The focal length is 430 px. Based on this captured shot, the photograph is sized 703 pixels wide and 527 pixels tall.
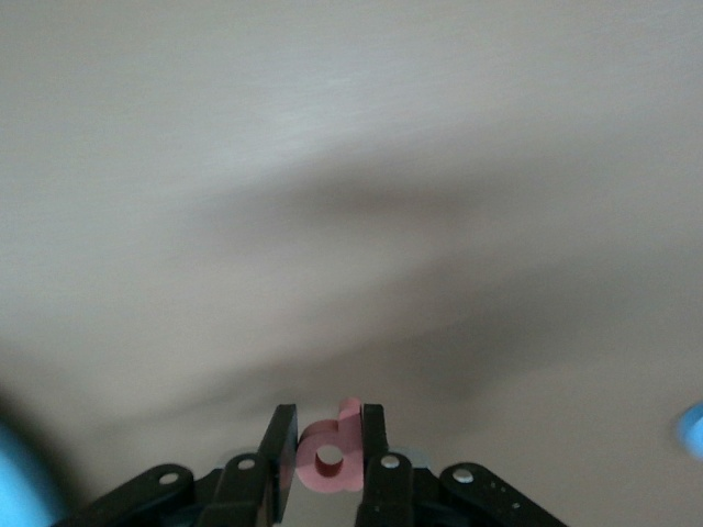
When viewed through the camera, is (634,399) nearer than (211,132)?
No

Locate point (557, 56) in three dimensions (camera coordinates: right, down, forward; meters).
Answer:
(0.077, -0.080, 0.160)

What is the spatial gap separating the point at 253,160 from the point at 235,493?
120 millimetres

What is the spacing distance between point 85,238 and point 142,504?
12.3 centimetres

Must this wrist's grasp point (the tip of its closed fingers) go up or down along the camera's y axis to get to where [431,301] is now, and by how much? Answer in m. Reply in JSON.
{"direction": "up", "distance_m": 0.048}

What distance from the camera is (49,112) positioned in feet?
0.547

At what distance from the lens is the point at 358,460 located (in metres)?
0.141

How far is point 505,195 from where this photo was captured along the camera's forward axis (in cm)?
17.3

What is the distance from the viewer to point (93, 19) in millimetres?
159

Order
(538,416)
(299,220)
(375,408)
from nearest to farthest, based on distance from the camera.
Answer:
(375,408), (299,220), (538,416)

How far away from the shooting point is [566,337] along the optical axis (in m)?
0.187

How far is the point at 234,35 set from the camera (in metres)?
0.160

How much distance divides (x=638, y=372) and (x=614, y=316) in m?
0.031

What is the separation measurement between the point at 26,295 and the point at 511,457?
0.763ft

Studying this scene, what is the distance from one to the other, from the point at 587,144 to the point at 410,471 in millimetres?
140

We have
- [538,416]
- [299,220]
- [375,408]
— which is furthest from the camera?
[538,416]

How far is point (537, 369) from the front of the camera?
0.191 m

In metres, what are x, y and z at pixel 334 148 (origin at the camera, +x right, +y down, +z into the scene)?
(-0.008, -0.048, 0.169)

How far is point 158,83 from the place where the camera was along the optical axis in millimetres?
164

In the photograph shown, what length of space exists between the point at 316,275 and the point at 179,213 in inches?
2.45

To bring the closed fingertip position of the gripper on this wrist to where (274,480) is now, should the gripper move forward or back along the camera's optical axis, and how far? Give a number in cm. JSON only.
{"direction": "back", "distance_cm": 4.1}

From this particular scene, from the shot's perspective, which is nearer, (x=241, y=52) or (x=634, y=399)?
(x=241, y=52)

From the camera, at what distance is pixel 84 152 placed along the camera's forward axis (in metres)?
0.170

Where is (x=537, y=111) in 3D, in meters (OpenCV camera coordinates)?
(0.071, -0.061, 0.165)

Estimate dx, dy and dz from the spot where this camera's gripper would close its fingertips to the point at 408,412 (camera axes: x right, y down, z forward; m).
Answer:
(0.035, 0.004, 0.033)

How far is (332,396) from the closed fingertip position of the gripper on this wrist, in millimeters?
31

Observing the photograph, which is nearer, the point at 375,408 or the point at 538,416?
the point at 375,408
